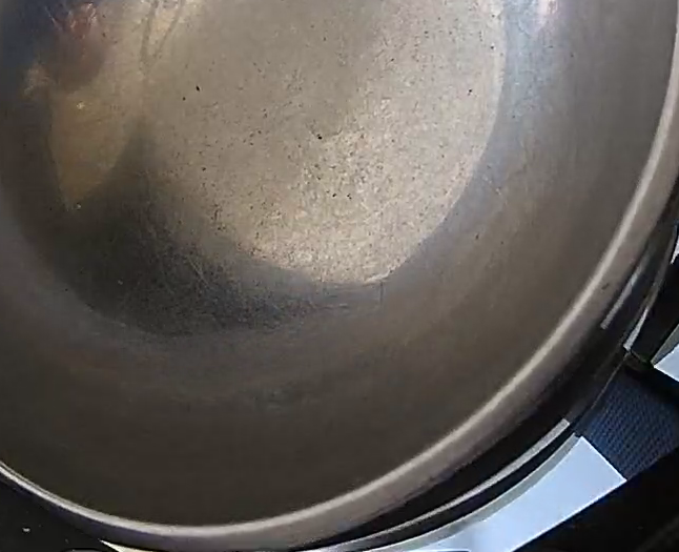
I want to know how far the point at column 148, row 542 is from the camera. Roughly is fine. Depth: 7 centimetres.
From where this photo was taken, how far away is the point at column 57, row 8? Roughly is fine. Looks like 11 centimetres.
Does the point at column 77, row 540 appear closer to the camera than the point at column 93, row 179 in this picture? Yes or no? Yes.
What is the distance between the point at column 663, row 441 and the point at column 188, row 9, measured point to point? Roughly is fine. Estimated: 9 centimetres.
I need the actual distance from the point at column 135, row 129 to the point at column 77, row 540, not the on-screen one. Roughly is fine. roughly 6 centimetres
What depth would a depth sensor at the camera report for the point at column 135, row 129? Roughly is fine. About 11 centimetres.
